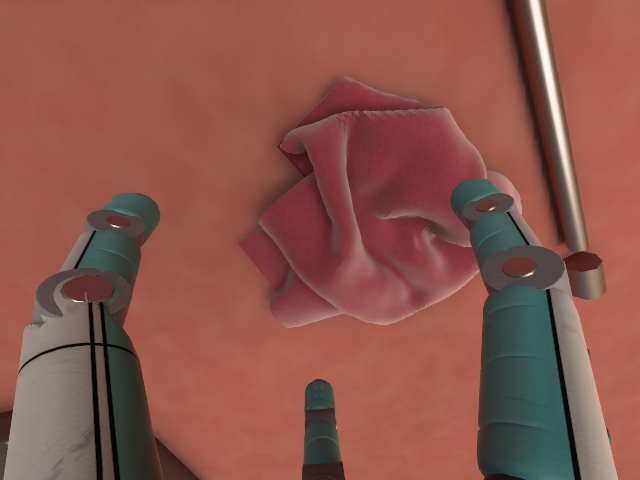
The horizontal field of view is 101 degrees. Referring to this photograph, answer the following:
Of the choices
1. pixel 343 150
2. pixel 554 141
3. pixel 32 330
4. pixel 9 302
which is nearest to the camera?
pixel 32 330

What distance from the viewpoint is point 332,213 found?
0.189 m

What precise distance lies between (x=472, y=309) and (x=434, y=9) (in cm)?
28.1

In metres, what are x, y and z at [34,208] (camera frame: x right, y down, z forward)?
(-0.241, -0.027, 0.225)

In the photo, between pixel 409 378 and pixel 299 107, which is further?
pixel 409 378

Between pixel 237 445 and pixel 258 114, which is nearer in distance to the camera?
pixel 258 114

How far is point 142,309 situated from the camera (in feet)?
0.907

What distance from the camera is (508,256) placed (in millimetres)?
72

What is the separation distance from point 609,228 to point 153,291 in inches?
18.08

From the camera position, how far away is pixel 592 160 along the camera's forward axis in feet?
0.763

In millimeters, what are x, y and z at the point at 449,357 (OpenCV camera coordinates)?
(163, 148, 334)

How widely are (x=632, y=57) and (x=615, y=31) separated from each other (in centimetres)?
2.6

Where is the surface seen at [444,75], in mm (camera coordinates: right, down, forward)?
(93, -123, 198)

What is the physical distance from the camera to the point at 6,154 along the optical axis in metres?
0.206

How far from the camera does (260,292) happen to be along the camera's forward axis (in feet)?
0.902

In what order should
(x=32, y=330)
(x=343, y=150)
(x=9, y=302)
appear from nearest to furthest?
(x=32, y=330)
(x=343, y=150)
(x=9, y=302)

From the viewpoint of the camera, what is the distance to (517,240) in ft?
0.248

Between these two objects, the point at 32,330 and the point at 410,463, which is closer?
the point at 32,330

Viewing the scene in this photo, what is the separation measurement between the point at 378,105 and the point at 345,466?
0.528 metres

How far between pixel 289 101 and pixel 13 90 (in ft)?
0.636

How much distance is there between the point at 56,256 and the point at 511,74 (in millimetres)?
414

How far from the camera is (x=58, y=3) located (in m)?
0.169

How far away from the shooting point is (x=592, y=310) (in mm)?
312
